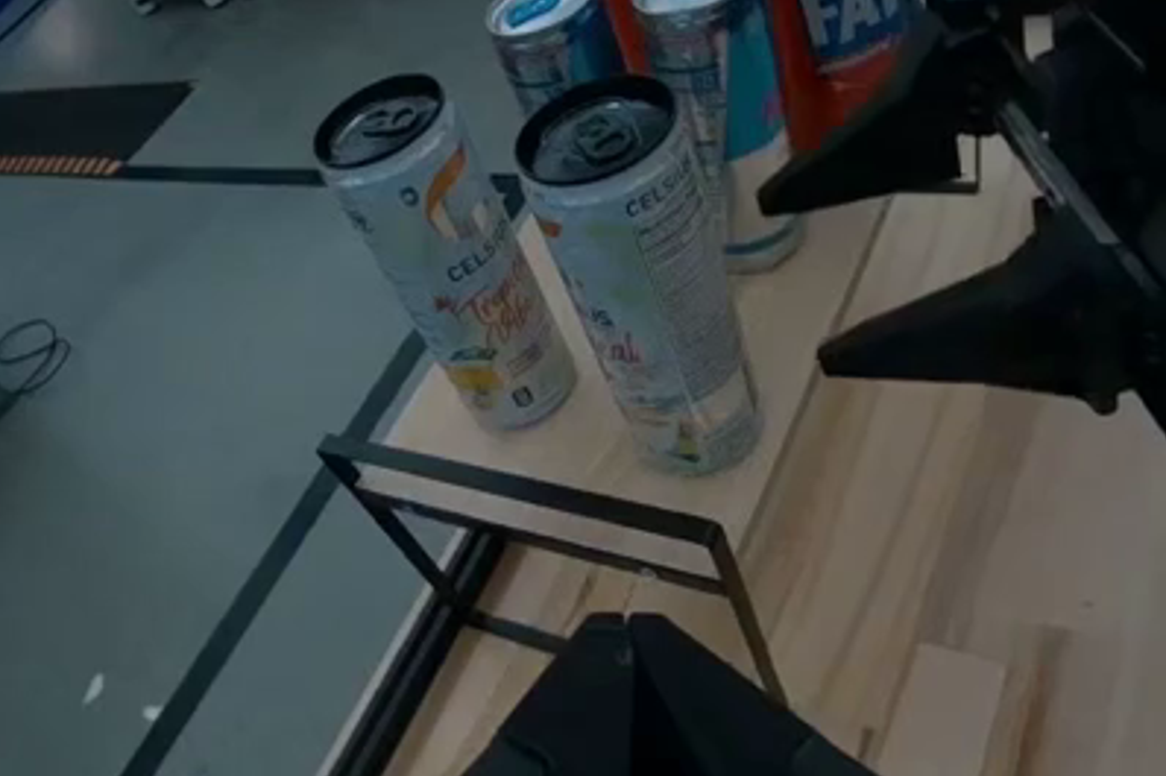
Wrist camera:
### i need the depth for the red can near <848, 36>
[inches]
16.5 inches.

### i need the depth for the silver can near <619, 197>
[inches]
11.5 inches.

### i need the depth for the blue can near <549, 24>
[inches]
15.6 inches.

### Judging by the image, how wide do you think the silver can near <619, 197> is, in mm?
52 millimetres.

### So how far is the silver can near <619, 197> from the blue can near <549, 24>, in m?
0.151 metres.

